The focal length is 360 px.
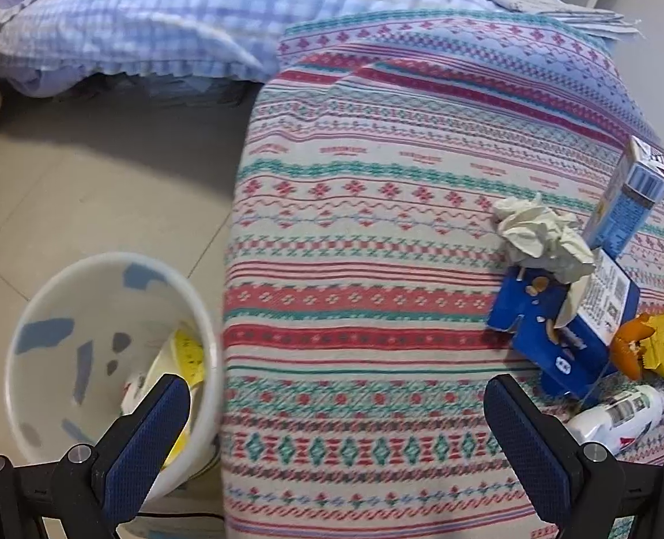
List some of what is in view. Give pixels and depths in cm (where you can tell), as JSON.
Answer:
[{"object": "dark blue box", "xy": [563, 331], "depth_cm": 18.6}, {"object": "white bottle", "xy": [615, 415], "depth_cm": 15.2}, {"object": "white bin", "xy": [108, 366], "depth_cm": 30.8}, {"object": "crumpled tissue", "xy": [540, 234], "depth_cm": 20.0}, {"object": "black cable", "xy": [185, 515]}, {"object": "checked quilt", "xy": [212, 15], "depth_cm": 41.2}]

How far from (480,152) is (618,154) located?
273 millimetres

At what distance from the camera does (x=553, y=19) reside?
0.278 m

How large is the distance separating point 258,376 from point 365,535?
108mm

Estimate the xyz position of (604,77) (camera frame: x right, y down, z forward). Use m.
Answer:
(0.335, -0.242, 0.293)

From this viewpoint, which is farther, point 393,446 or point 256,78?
point 256,78

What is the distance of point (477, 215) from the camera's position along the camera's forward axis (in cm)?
26.4

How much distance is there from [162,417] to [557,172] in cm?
39.5

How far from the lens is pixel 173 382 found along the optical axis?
95 mm

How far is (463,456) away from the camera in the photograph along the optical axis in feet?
0.558

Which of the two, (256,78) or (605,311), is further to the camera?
(256,78)

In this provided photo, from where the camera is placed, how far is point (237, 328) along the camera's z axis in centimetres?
20.9

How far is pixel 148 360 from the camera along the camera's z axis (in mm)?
336

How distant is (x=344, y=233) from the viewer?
24.3cm

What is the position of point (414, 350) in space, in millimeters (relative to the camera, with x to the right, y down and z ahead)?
(48, 48, 202)

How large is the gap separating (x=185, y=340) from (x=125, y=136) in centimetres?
71.6

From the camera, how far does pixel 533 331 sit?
193mm

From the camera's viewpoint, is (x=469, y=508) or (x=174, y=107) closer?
(x=469, y=508)
